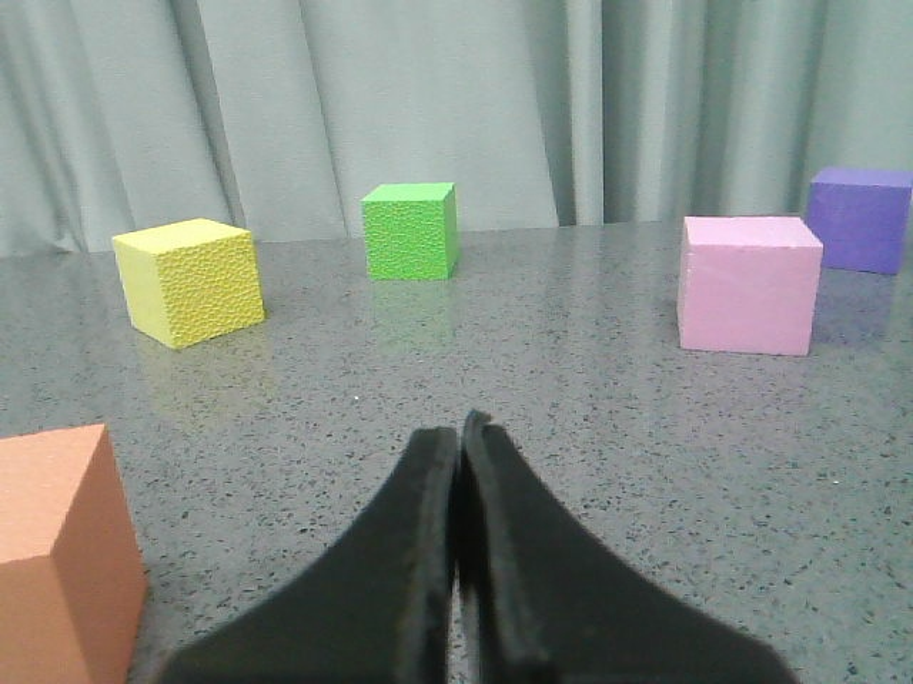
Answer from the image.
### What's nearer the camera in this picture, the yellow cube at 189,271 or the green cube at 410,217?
the yellow cube

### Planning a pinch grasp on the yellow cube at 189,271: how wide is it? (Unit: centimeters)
approx. 8.3 cm

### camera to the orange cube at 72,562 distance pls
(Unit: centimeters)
approx. 16.7 cm

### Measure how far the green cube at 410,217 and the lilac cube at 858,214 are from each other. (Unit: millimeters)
approx. 304 mm

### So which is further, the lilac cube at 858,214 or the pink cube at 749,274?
the lilac cube

